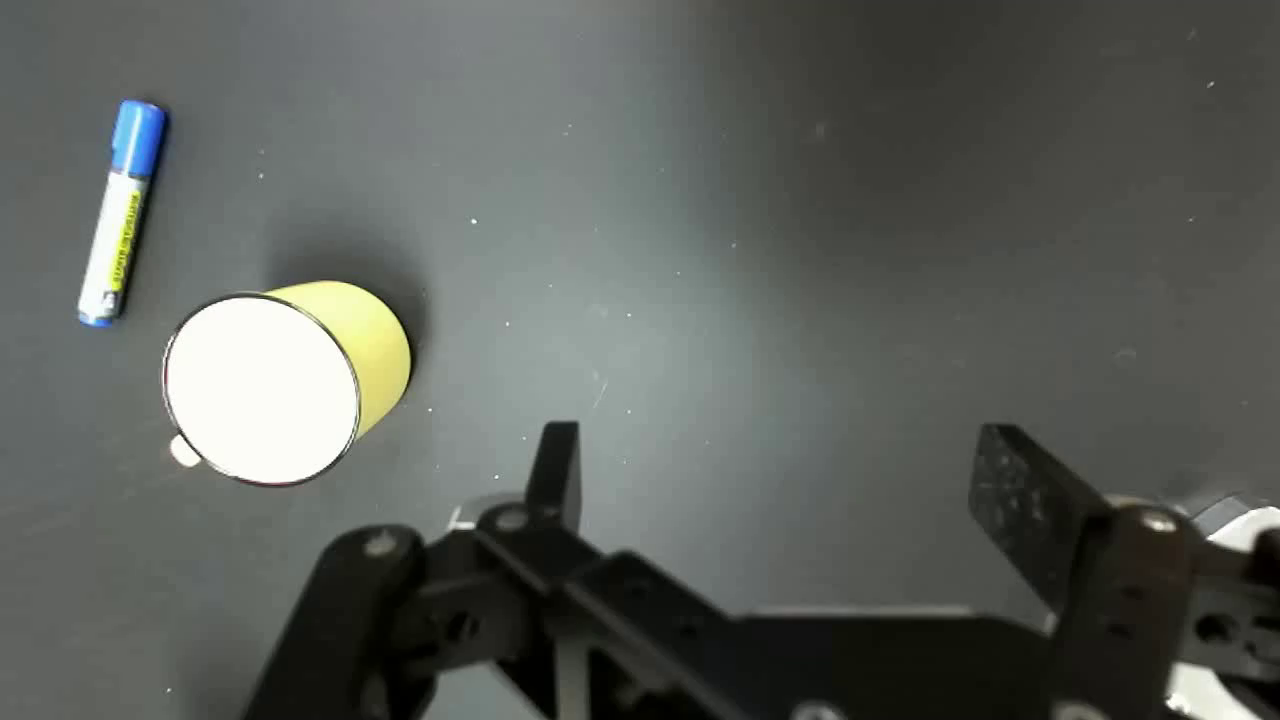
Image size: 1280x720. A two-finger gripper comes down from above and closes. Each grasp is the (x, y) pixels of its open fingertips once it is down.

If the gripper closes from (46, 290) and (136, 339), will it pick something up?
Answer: No

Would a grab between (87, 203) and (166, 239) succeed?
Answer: Yes

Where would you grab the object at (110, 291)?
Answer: [[96, 204], [159, 230]]

